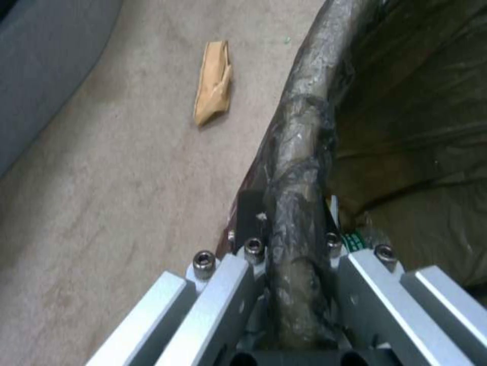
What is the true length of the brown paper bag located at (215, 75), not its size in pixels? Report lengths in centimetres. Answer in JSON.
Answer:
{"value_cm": 16.9}
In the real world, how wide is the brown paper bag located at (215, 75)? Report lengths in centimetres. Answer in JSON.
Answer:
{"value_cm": 7.2}
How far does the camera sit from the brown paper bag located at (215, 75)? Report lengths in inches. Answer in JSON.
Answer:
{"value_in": 23.1}
